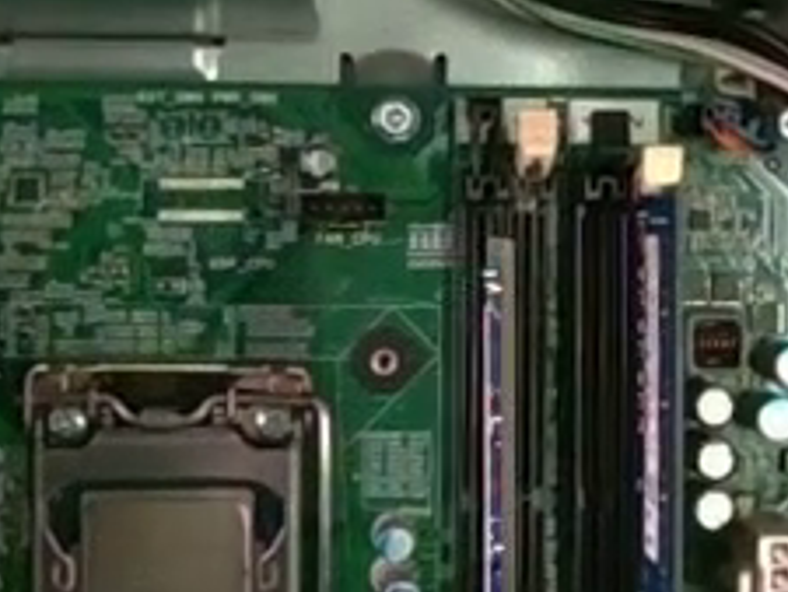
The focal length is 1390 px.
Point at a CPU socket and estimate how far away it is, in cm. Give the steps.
Location: (169, 471)
Endpoints: (43, 567), (299, 567)
Size in pixels = 299 − 43 = 256 px
Real size ≈ 4.4 cm
Distance from the camera = focal length × real size / size in pixels = 1390 × 4.4 / 256 = 23.9 cm
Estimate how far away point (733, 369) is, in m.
0.245
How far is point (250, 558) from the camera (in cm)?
24.1
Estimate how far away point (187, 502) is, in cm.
24.1
